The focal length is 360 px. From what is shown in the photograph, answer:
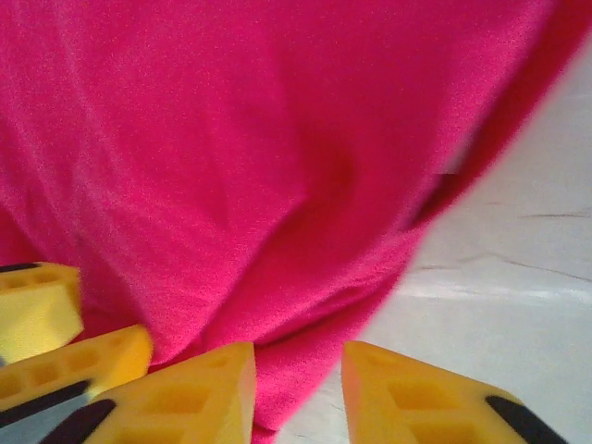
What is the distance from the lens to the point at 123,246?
0.541 ft

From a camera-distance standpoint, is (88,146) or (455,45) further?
(88,146)

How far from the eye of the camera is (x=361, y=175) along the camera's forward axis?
11.8 cm

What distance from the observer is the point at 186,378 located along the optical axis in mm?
71

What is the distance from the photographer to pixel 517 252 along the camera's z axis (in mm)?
113

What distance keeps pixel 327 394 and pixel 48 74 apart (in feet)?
0.693

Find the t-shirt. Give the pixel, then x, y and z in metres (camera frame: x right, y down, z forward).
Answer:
[231, 139], at (-0.022, -0.031, 0.136)

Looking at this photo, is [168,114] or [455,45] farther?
[168,114]

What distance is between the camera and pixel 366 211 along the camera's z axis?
4.72 inches

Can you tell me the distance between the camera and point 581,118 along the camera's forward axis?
0.094 metres

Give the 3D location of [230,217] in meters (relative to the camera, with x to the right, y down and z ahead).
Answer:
(-0.024, -0.002, 0.142)

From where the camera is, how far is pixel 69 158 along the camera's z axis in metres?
0.185

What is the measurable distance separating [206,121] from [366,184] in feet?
0.216

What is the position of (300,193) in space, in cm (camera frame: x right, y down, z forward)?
(0.3, -1.0, 12.9)

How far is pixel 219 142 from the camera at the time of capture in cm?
13.8

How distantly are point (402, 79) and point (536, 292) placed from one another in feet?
0.260

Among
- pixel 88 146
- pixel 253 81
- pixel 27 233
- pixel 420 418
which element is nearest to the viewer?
pixel 420 418

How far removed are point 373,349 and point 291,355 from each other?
0.074m
